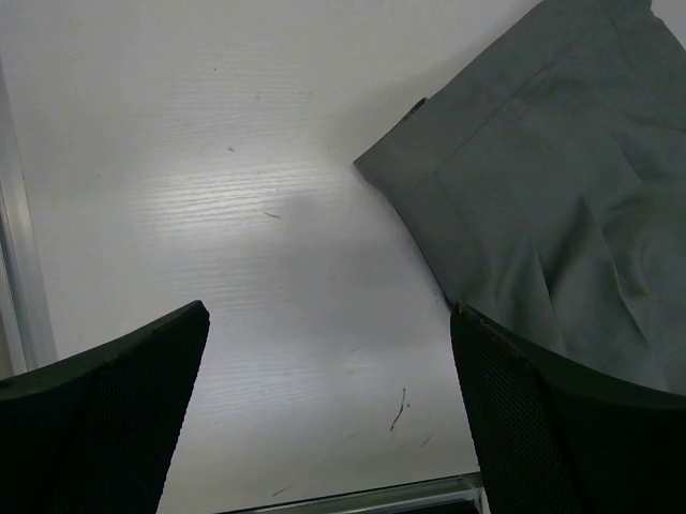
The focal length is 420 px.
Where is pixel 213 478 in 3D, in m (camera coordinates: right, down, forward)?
(-0.107, 0.180, 0.347)

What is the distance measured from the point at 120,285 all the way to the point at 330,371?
0.177m

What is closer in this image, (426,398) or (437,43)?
(437,43)

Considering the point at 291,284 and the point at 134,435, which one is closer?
the point at 134,435

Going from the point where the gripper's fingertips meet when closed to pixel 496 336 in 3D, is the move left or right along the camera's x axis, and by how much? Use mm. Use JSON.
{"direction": "right", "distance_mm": 45}

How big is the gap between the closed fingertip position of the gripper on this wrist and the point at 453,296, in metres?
0.198

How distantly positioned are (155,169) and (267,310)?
135mm

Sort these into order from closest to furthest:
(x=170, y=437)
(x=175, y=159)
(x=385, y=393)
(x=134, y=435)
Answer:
(x=134, y=435)
(x=170, y=437)
(x=175, y=159)
(x=385, y=393)

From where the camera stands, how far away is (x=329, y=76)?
318 millimetres

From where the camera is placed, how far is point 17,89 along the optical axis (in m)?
0.294

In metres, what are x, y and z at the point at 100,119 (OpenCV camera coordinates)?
(-0.176, -0.103, 0.303)

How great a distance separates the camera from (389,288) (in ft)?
1.129

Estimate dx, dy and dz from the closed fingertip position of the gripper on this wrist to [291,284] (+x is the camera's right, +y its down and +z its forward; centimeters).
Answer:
(-3.5, 0.2, 18.5)

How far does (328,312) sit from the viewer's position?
1.118 ft

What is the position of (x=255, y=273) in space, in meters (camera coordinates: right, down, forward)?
(-0.068, 0.010, 0.330)

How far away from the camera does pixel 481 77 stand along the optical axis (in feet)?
1.061

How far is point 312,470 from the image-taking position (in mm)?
356

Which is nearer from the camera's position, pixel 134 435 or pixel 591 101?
pixel 134 435

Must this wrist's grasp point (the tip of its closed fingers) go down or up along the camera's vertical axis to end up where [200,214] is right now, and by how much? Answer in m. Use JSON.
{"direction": "up", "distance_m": 0.052}

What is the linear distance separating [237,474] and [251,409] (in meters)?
0.059

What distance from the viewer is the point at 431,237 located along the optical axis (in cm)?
31.6

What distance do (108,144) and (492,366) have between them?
311 mm

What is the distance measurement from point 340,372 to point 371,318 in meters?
0.052

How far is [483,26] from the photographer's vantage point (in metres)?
0.326

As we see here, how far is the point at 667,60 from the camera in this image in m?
0.340

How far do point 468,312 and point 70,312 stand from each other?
310mm

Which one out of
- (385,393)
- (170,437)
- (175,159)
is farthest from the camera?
(385,393)
